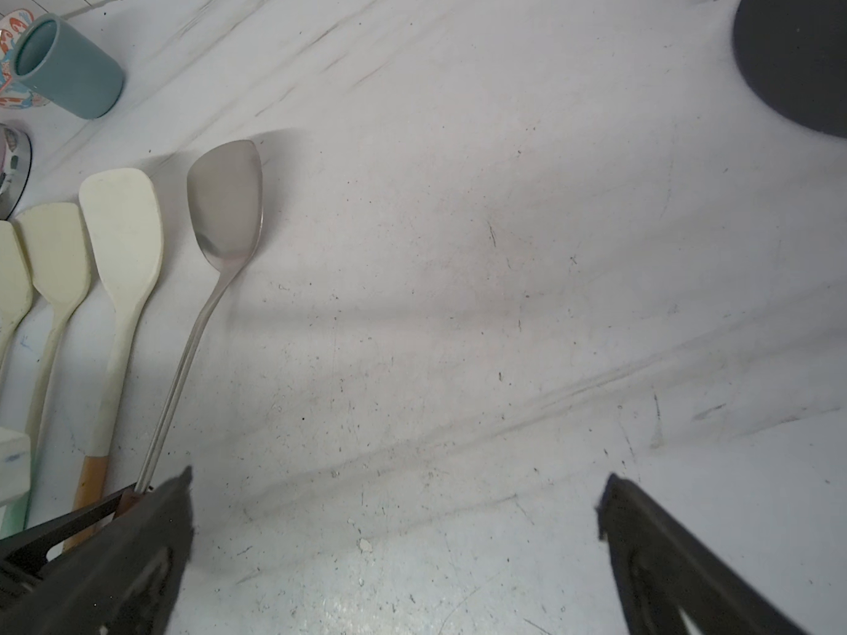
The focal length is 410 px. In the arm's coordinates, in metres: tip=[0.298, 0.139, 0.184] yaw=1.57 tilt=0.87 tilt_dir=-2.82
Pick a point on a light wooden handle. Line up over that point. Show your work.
Light wooden handle: at (93, 474)
Going straight down, the gripper lands at: (499, 456)
Gap right in the image: about -0.317 m
Gap up in the image: about -0.022 m
Image right, in the arm's axes = (cos(yaw), sin(yaw)) = (cos(1.57), sin(1.57)) = (0.001, 1.000)
Image up, in the arm's axes = (-sin(yaw), cos(yaw)) = (-1.000, 0.001)
Move = gap right * image right + gap up * image up = -0.317 * (0.001, 1.000) + (-0.022) * (-1.000, 0.001) = (0.022, -0.317) m
Target = tip + move = (0.298, 0.139) + (0.022, -0.317) = (0.320, -0.178) m
Distance to move = sqrt(0.022^2 + (-0.317)^2) = 0.318 m
Lined up before moving (within 0.02 m)? 0.318 >= 0.02, so no
